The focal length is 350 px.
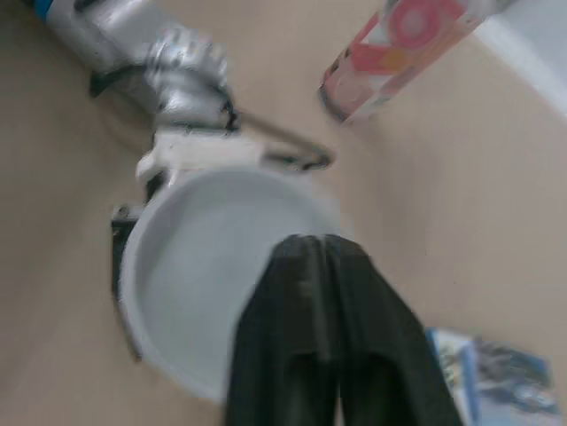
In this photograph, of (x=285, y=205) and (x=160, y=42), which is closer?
(x=285, y=205)

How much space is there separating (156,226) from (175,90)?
0.481ft

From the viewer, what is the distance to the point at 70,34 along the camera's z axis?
223mm

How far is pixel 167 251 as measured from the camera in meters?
0.103

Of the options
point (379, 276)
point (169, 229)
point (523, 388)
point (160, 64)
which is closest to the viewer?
point (379, 276)

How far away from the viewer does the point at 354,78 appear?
314 millimetres

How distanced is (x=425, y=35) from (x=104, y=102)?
24.5cm

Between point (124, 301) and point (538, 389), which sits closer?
point (124, 301)

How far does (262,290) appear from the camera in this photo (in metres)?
0.071

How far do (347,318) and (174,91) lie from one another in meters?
0.199

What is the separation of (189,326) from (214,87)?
6.78 inches

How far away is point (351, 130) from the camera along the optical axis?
363 mm

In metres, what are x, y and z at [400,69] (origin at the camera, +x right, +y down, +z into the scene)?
(0.095, -0.120, 0.287)

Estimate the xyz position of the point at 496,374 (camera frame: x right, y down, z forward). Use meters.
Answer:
(0.195, 0.149, 0.319)

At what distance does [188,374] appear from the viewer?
9.4cm

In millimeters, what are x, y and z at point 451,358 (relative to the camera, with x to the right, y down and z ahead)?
(145, 127, 303)

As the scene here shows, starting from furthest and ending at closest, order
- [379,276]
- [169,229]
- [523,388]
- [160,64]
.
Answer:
[523,388] → [160,64] → [169,229] → [379,276]

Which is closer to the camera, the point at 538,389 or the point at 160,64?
the point at 160,64

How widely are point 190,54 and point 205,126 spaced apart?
1.77 inches

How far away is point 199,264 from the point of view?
10.6 centimetres

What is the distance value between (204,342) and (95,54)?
218 millimetres

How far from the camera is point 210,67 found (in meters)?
0.226

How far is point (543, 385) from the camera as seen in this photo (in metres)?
0.336
